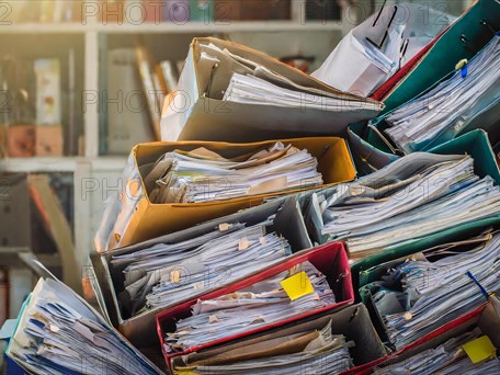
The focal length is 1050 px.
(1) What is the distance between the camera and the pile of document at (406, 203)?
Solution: around 130.3 cm
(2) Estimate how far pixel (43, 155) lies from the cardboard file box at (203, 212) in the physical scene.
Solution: around 109.5 cm
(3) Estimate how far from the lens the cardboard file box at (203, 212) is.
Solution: around 132.2 cm
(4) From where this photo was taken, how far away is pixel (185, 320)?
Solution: around 126.4 cm
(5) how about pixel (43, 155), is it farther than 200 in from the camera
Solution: no
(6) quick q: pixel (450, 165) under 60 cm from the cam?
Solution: no
